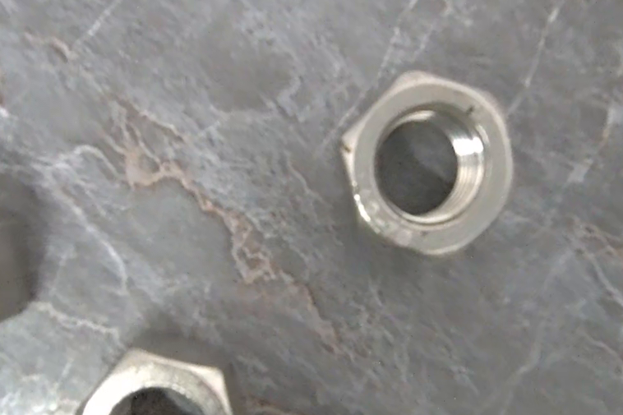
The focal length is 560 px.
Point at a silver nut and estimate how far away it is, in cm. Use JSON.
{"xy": [433, 209], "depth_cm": 8.8}
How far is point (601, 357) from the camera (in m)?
0.090
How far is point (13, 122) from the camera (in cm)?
8.6
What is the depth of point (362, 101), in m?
0.086
